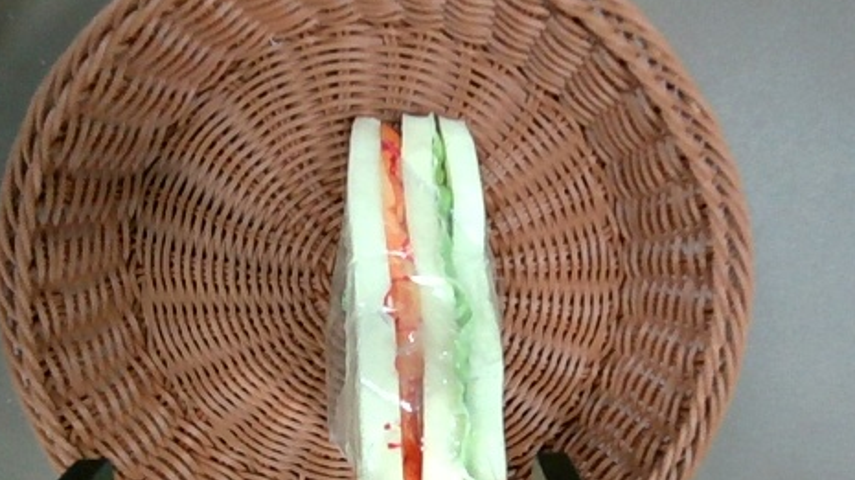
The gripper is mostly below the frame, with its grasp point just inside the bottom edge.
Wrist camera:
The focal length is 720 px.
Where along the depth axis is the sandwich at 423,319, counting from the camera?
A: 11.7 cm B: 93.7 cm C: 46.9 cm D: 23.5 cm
D
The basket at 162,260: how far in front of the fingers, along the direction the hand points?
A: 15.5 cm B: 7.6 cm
A
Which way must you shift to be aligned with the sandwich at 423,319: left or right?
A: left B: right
B
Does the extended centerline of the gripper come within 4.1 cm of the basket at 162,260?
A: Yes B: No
B
